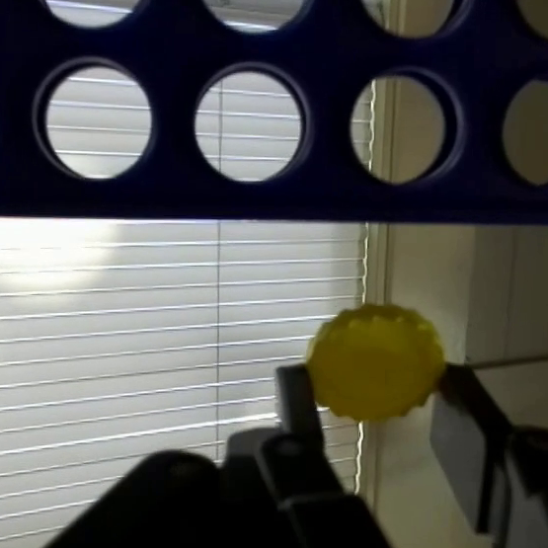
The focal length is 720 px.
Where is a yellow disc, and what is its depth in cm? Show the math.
Location: (376, 358)
Edges: (359, 305), (392, 417)
Size in pixels = √((392 - 359)² + (417 - 305)²) = 117 px
Real size ≈ 2.8 cm
Distance from the camera = focal length × real size / size in pixels = 720 × 2.8 / 117 = 17.2 cm
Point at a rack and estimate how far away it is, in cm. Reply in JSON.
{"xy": [164, 200], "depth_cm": 16.6}
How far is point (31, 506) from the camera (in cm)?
68.9
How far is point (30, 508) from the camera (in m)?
0.688
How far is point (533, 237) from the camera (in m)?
0.868
